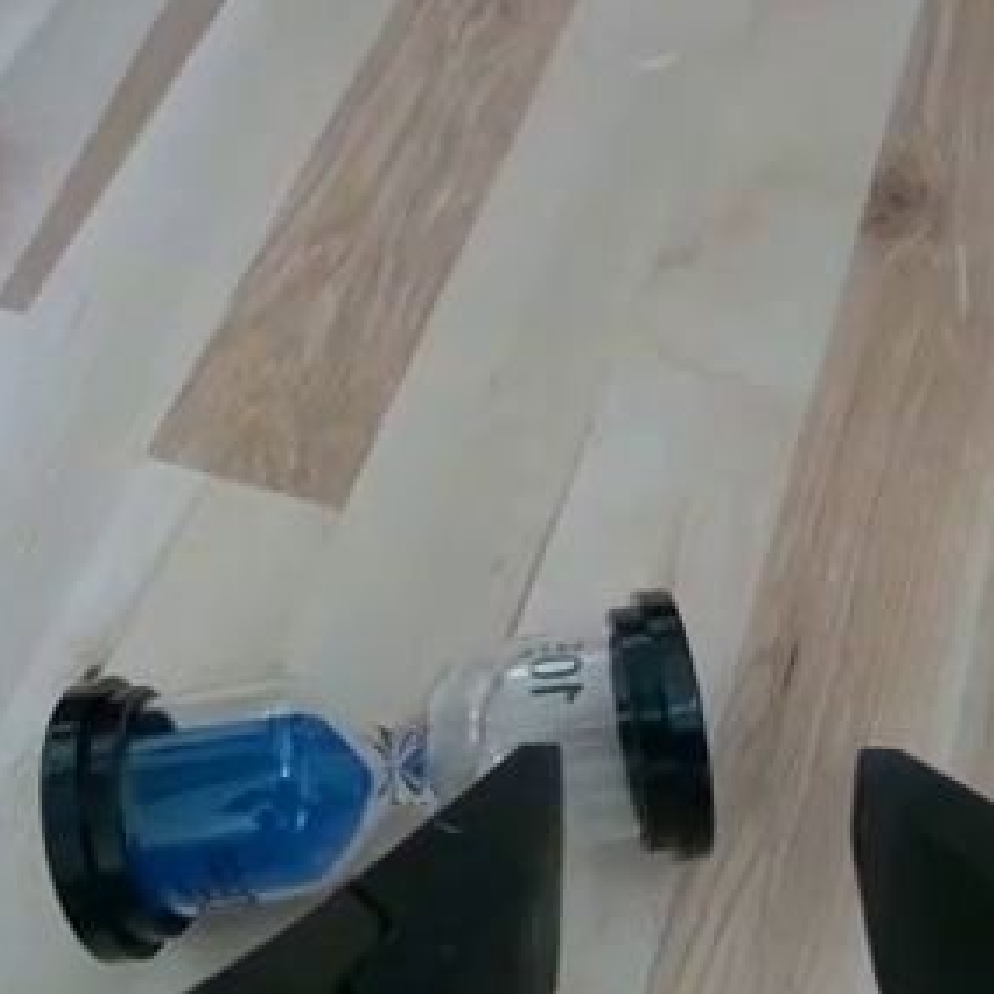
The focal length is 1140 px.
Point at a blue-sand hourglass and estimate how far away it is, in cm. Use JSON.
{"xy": [218, 792], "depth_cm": 17.8}
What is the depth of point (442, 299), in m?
0.260
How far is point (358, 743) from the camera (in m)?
0.196
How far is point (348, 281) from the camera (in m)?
0.262
